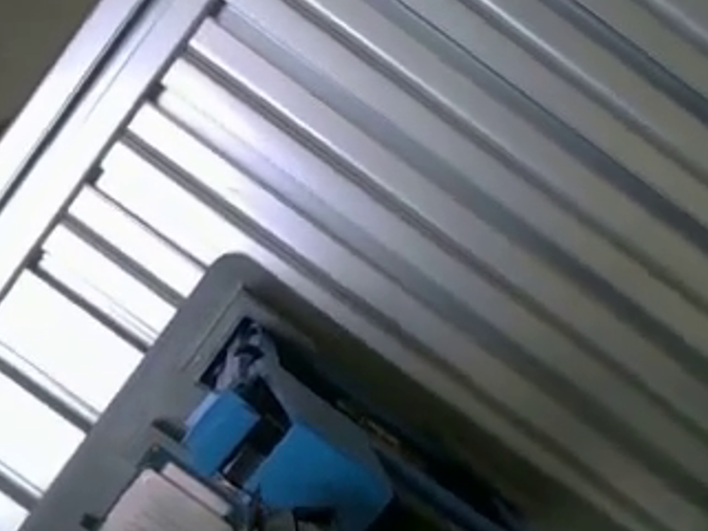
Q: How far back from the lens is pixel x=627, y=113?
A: About 36.4 cm
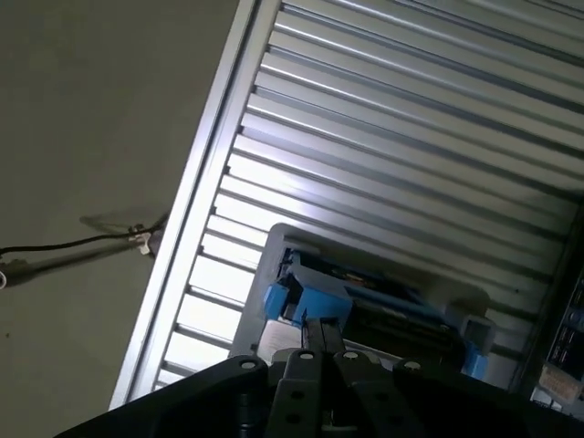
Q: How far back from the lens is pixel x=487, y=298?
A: About 34.8 cm
